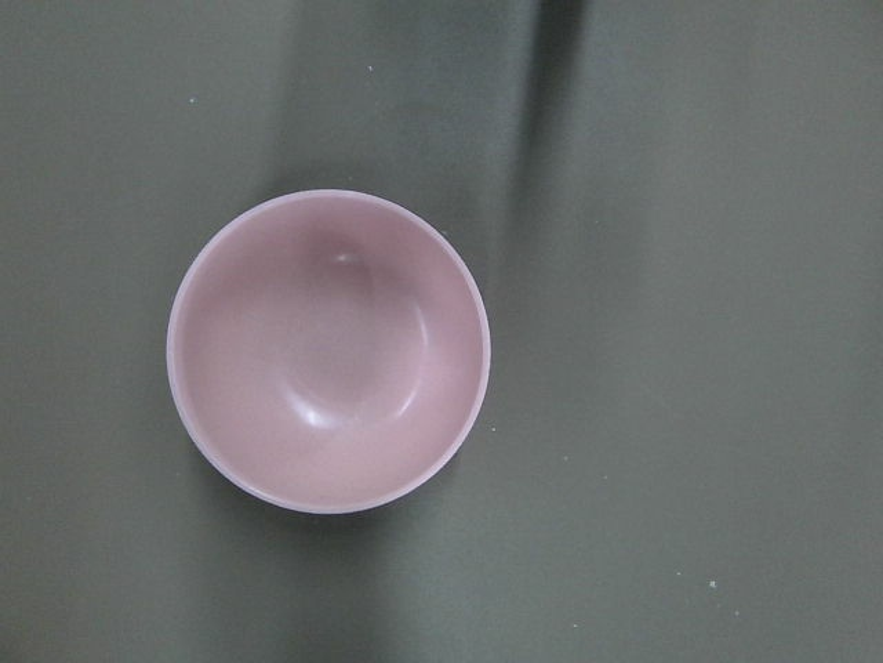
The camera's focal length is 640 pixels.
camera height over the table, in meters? 0.304
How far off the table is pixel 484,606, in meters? 0.000
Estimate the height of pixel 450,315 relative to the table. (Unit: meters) 0.028
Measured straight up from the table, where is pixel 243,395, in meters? 0.028
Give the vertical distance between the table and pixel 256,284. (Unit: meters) 0.029
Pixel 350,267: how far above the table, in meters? 0.016
